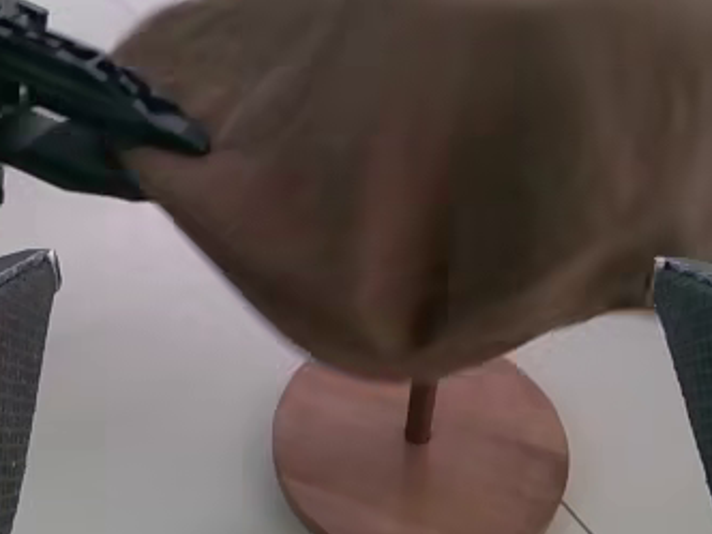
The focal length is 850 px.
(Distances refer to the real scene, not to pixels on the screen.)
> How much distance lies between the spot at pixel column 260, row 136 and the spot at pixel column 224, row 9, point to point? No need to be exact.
approx 5 cm
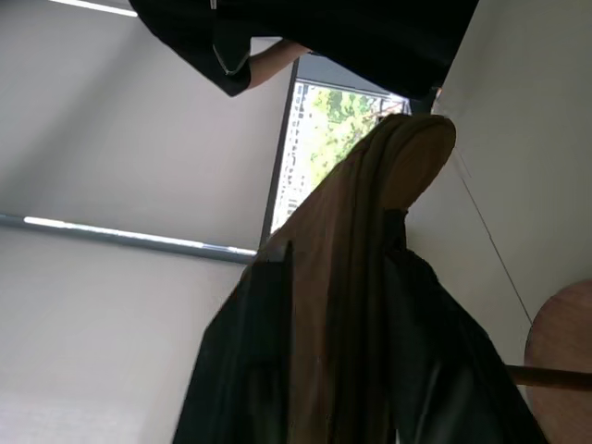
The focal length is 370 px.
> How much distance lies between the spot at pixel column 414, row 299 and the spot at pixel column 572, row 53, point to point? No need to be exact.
approx 36 cm
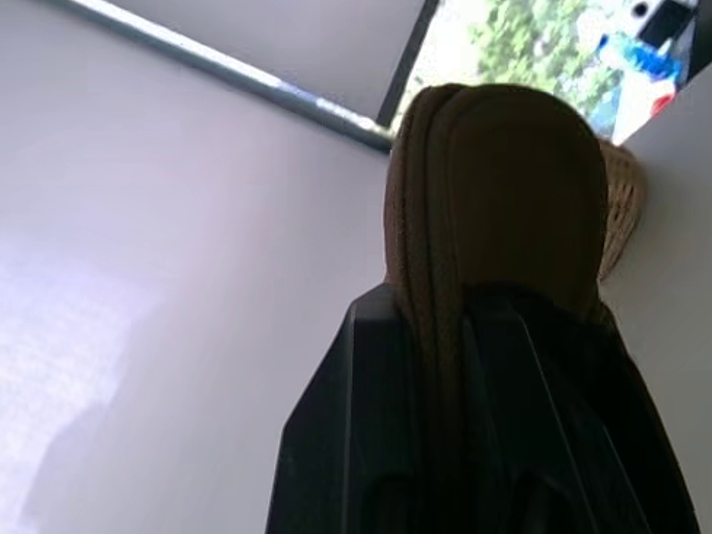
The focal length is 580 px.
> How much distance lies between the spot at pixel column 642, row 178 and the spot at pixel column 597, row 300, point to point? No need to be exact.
approx 52 cm
